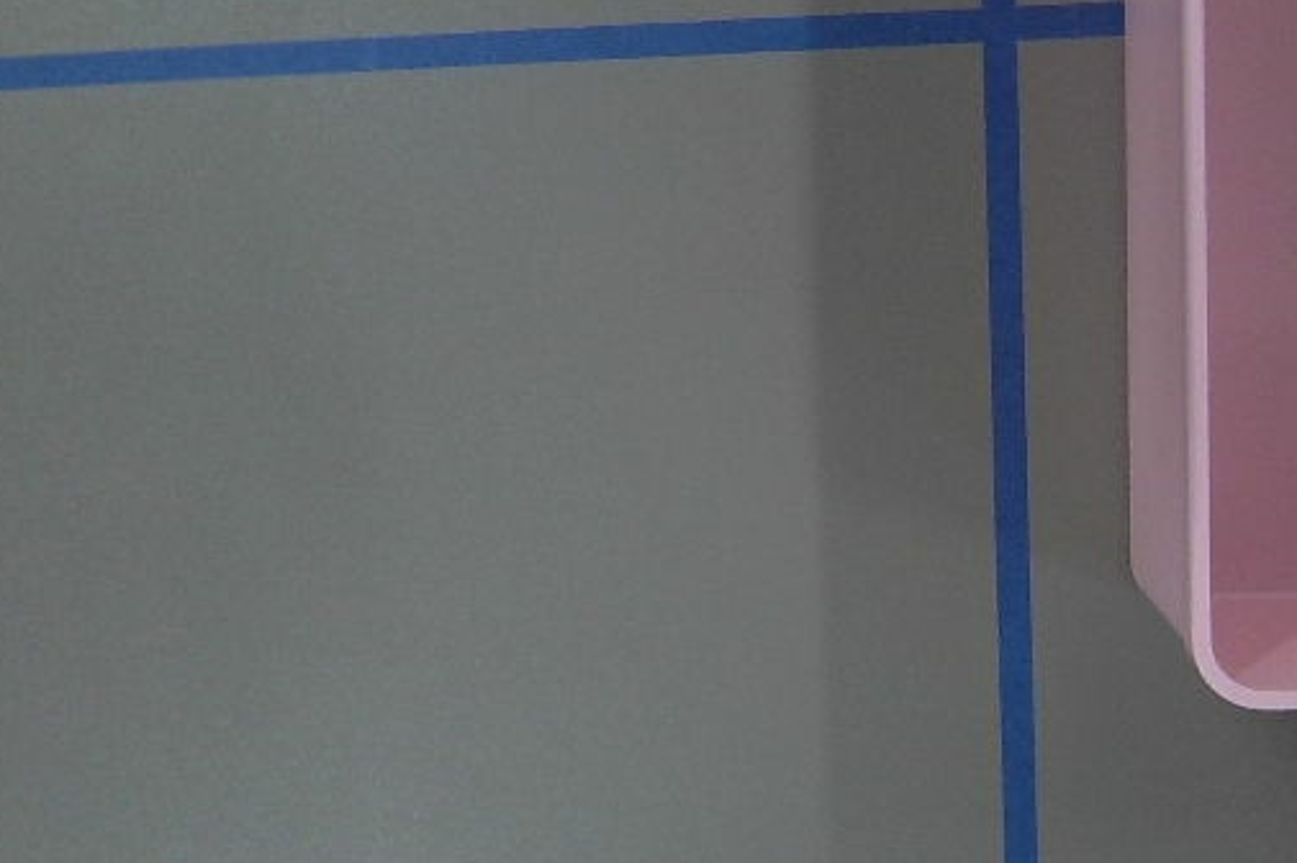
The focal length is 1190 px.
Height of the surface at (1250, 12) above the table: 0 mm
